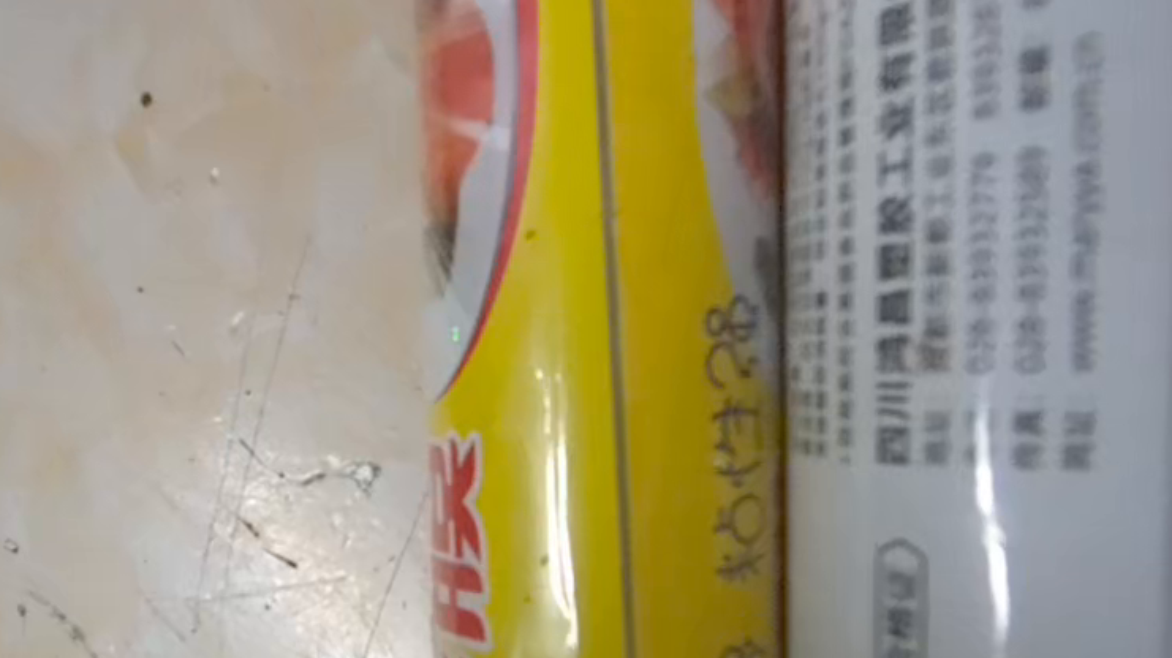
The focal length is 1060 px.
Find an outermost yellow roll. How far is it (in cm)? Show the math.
Location: (582, 543)
Edge pixels: (432, 507), (779, 498)
Apparent size = √((779 - 432)² + (507 - 498)²) = 347 px
Physical size ≈ 3.6 cm
Depth = focal length × physical size / apparent size = 1060 × 3.6 / 347 = 11.0 cm
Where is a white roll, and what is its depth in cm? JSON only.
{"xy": [1090, 374], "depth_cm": 8.4}
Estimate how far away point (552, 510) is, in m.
0.106
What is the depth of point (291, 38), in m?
0.151
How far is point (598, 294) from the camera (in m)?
0.103
